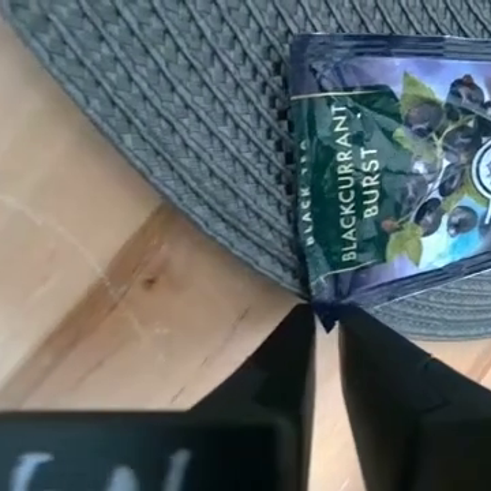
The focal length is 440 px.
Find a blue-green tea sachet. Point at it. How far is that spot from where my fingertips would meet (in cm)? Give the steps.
Where the fingertips would meet: at (328, 326), depth ~ 11.0 cm
Blue-green tea sachet: at (422, 109), depth ~ 9.5 cm
Ahead = object depth - fingertip depth = 9.5 - 11.0 = -1.5 cm
Right of the fingertips ~ 1.9 cm
Down from the fingertips ~ -4.9 cm
Straight-line distance = sqrt(ahead**2 + right**2 + down**2) = sqrt((-1.5)**2 + 1.9**2 + (-4.9)**2) = 5.5 cm
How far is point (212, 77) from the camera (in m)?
0.086
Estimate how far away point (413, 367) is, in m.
0.071
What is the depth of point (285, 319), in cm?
9.4
